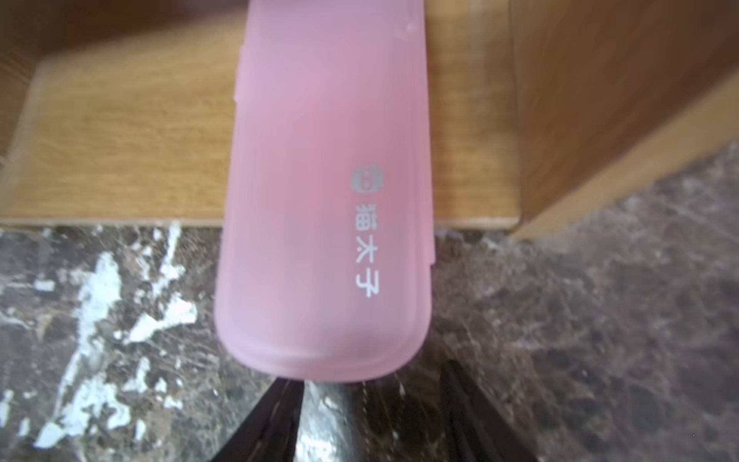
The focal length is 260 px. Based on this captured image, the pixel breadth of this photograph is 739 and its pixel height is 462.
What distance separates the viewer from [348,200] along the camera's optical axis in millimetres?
87

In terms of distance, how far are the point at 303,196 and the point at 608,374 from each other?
0.402 feet

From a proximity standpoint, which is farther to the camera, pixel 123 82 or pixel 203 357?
pixel 123 82

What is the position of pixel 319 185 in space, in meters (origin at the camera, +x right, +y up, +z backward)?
(-0.016, 0.015, -0.091)

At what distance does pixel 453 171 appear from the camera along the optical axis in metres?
0.10

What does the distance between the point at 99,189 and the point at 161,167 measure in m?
0.04

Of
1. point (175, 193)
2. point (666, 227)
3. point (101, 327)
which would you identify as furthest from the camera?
point (101, 327)

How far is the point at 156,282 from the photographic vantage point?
0.15 meters

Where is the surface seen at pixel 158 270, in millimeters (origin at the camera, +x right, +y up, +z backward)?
(-118, -20, -147)

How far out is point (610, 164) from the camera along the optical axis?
0.149 feet

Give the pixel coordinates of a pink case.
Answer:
(327, 200)

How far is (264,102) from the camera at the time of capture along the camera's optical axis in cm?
10.4

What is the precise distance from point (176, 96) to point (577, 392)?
22.2 centimetres

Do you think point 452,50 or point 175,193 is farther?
point 175,193

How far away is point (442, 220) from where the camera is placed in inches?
3.72

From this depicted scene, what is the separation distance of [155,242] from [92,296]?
0.169 feet

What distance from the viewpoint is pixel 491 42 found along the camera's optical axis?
0.10 meters

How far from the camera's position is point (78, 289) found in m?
0.16
